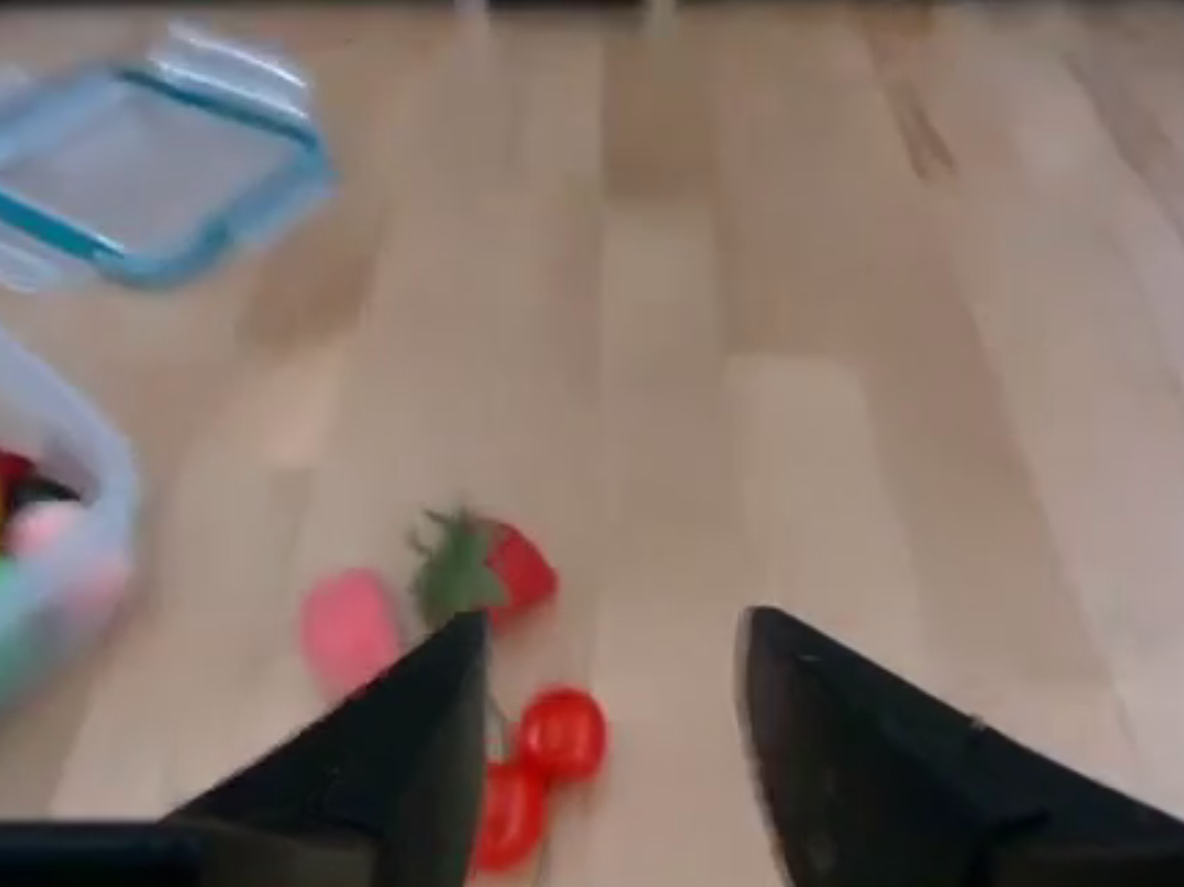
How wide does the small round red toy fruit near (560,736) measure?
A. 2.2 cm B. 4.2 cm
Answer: A.
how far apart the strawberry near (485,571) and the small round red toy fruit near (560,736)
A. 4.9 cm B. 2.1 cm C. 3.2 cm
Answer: A.
